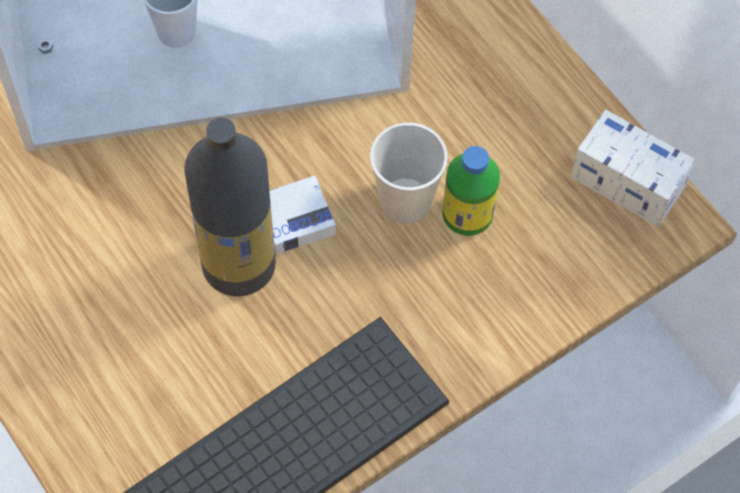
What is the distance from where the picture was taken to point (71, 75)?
6.724 feet

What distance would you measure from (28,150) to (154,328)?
0.288m

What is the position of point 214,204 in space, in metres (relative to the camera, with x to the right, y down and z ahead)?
(-0.163, -0.044, 1.726)

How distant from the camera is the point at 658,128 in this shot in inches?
97.58

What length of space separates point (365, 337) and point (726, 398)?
43.27 inches

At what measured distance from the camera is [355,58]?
6.776 feet

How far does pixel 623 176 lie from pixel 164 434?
61.0 cm

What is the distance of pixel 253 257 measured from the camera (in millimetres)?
1852

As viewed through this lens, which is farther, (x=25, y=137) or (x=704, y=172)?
(x=704, y=172)

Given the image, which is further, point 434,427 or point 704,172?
point 704,172

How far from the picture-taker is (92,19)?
6.845 ft

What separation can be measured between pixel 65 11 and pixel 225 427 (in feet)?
1.978

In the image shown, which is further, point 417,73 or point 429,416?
point 417,73

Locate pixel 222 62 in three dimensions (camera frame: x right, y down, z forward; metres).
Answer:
(-0.184, -0.230, 2.060)

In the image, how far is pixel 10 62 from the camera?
1885 millimetres

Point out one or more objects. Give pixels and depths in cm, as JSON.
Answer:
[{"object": "nut", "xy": [45, 43], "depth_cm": 206.5}, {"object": "keyboard", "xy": [311, 424], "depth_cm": 184.5}]

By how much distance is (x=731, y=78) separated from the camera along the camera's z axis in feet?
7.285

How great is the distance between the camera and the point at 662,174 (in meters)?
1.931
